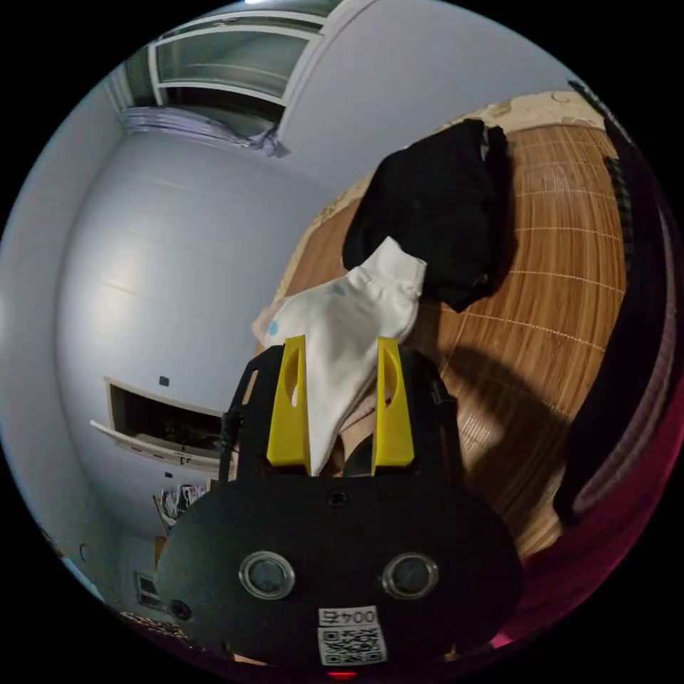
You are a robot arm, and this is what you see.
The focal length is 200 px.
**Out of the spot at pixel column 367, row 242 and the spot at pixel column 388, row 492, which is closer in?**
the spot at pixel column 388, row 492

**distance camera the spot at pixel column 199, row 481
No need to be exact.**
about 2028 mm

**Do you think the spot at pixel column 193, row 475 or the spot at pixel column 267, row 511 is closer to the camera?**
the spot at pixel column 267, row 511

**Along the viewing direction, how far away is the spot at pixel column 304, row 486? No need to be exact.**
about 48 mm

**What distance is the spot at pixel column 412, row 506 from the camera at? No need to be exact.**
about 43 mm

